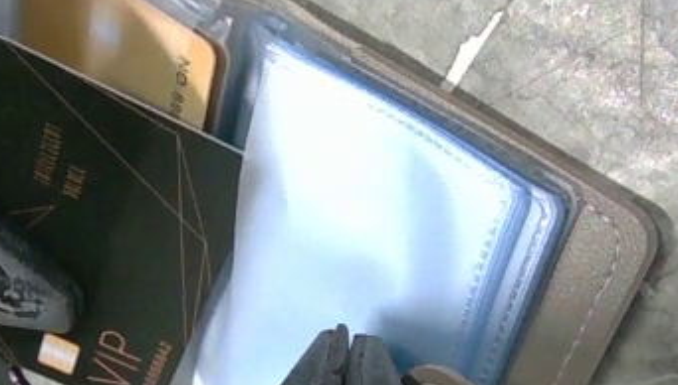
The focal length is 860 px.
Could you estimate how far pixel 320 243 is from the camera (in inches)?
6.19

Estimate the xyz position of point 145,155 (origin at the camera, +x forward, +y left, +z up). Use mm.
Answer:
(167, 37, 7)

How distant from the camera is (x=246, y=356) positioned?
0.592ft

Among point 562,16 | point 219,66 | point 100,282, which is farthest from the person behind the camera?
point 100,282

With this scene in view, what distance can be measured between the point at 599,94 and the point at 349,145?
46 millimetres

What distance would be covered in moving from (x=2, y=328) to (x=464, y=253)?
0.378ft

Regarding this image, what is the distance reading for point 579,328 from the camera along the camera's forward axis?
0.409ft

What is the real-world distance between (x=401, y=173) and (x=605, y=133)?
0.036 m

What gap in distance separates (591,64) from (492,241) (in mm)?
31

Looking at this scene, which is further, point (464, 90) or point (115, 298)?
point (115, 298)

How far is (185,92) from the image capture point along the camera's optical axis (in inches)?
6.46

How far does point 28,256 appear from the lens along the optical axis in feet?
0.581

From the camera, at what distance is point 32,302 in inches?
7.12

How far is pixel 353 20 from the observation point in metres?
0.147

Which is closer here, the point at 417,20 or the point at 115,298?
the point at 417,20

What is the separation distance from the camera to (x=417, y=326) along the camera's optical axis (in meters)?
0.145

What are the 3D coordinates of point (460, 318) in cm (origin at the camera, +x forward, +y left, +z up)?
(13.8, -2.0, -2.0)

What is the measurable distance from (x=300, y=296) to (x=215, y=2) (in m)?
0.057

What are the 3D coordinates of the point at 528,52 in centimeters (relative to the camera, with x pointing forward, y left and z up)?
(12.4, -2.7, 2.0)

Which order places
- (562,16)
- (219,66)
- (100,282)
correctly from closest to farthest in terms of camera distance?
(562,16), (219,66), (100,282)

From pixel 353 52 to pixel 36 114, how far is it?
62 millimetres

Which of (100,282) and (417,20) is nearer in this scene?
(417,20)

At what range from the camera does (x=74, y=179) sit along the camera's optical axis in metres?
0.172
